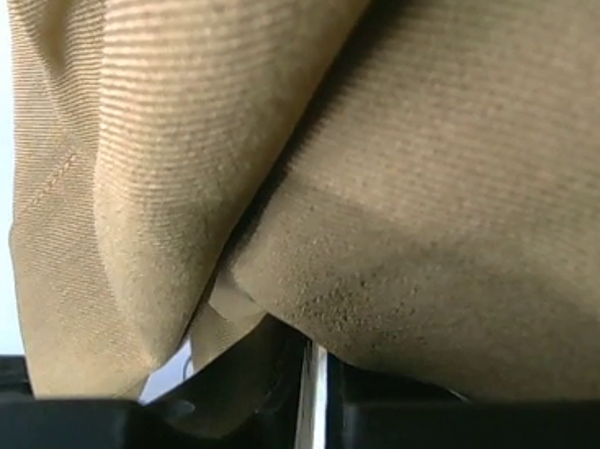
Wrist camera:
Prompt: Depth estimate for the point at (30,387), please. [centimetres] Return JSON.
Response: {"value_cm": 18.8}

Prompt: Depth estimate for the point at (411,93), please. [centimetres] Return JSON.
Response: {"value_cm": 6.2}

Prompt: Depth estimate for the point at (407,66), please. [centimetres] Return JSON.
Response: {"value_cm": 6.1}

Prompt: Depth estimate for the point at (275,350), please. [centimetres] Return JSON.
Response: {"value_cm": 9.8}

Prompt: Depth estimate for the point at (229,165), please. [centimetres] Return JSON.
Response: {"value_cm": 7.4}

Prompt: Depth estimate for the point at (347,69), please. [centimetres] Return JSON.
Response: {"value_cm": 6.5}

